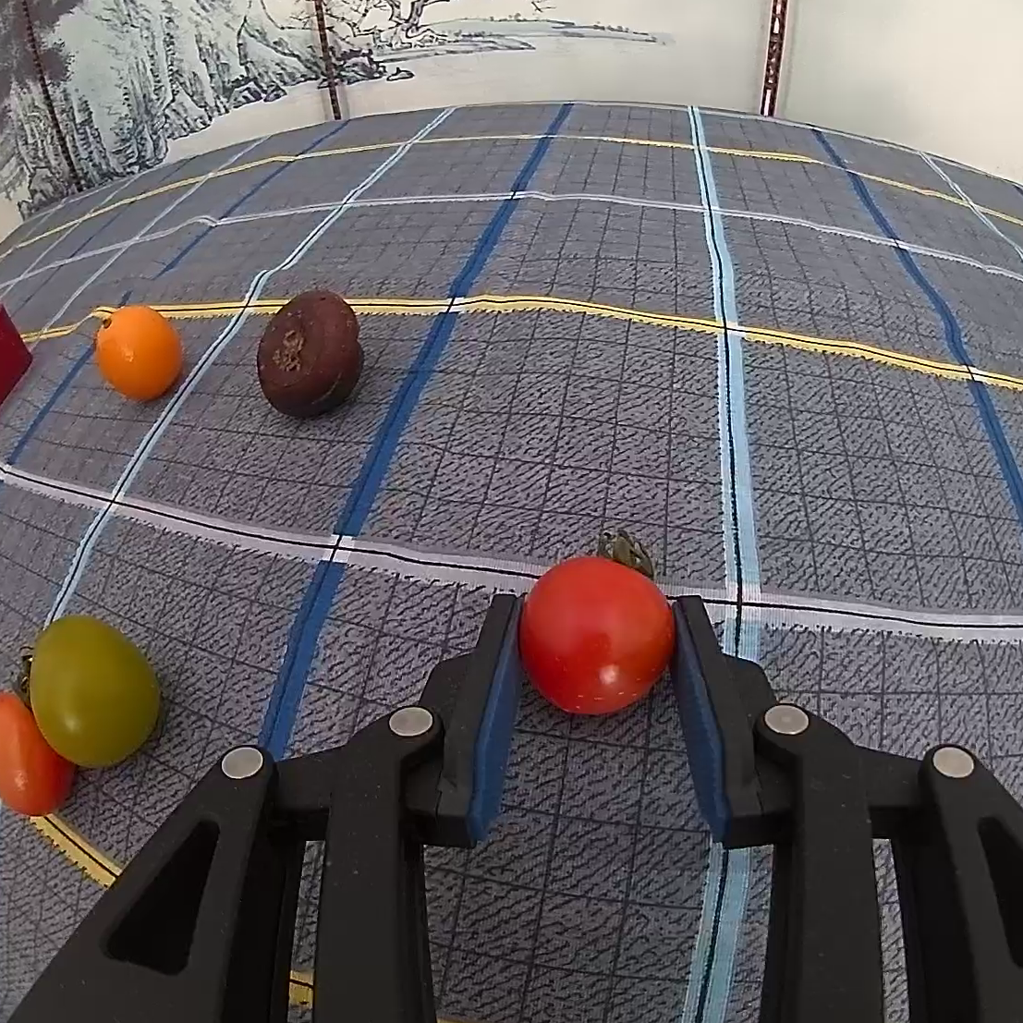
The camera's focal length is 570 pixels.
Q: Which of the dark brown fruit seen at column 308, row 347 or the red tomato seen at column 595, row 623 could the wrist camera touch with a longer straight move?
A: the dark brown fruit
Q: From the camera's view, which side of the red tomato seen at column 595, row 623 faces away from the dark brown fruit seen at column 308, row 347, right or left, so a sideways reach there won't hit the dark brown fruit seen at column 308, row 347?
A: right
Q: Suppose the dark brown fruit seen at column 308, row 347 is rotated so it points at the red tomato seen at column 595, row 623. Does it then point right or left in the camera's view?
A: right
